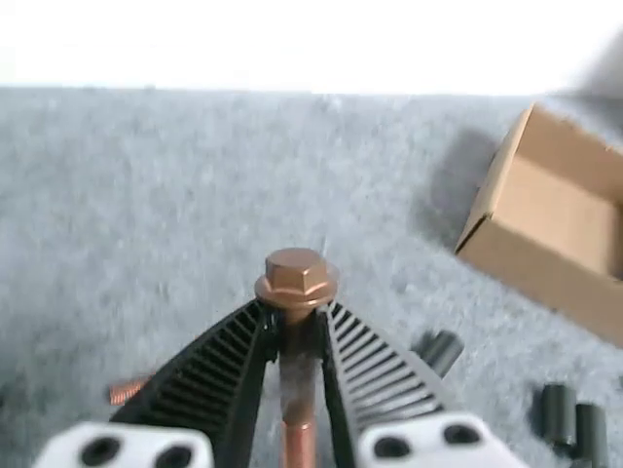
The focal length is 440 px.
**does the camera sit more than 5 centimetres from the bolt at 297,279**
yes

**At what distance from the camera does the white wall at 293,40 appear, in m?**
0.38 metres

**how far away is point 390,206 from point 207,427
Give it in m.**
0.29 metres

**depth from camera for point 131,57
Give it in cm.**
37 centimetres

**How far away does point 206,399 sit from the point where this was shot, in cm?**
9 centimetres

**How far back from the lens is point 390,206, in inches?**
14 inches

